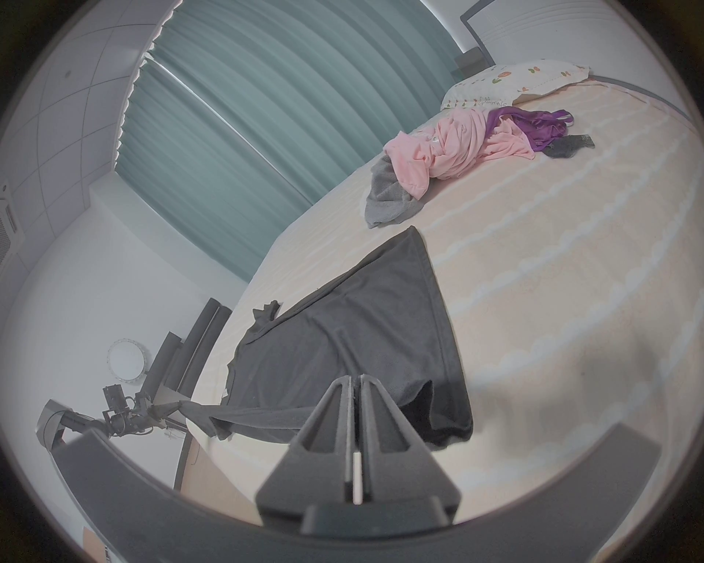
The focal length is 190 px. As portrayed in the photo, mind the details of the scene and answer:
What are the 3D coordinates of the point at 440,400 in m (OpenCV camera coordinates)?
(0.075, 0.099, 0.135)

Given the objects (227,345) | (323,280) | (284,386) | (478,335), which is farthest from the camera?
(227,345)

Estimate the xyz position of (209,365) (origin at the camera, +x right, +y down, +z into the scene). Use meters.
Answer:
(-0.659, 0.389, 0.712)

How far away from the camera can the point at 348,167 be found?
4.480 ft

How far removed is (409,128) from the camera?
3.668 feet

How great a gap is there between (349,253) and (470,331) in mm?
304

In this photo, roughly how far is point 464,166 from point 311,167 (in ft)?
4.63

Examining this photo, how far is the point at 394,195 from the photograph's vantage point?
0.35 meters

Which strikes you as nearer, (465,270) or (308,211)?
(465,270)

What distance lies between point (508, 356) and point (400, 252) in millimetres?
195

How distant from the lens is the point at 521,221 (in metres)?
0.17

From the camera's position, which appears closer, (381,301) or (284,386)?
(381,301)

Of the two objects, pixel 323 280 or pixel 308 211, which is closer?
pixel 323 280

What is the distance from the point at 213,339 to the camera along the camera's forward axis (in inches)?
73.49

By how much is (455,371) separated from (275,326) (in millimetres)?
409

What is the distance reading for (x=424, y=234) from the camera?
0.937 feet

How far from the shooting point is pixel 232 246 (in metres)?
2.12

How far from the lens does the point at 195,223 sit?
1.81 meters

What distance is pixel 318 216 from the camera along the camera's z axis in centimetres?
92.7

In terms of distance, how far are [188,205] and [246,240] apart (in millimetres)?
838

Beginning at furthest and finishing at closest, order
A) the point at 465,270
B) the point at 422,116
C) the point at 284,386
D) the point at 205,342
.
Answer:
the point at 205,342 → the point at 422,116 → the point at 284,386 → the point at 465,270

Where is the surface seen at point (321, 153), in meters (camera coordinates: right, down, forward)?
(-0.239, -0.995, 1.302)

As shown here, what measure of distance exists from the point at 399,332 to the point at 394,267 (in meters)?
0.10
